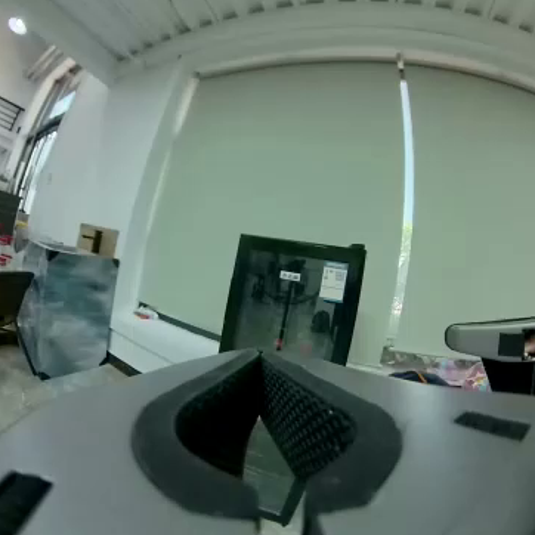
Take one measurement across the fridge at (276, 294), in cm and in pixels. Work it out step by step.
Physical size ≈ 37.4 cm
Edges: (230, 289), (356, 304)
Size in the image = √((356 − 230)² + (304 − 289)²) = 127 px
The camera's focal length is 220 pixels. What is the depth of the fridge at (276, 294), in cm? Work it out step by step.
Distance = focal length × physical size ÷ size in the image = 220 × 37.4 ÷ 127 = 64.8 cm
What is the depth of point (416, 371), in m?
0.922
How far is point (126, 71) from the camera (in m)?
1.919
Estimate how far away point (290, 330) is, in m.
0.617
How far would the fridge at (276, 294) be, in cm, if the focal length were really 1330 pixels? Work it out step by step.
Distance = focal length × physical size ÷ size in the image = 1330 × 37.4 ÷ 127 = 391.7 cm
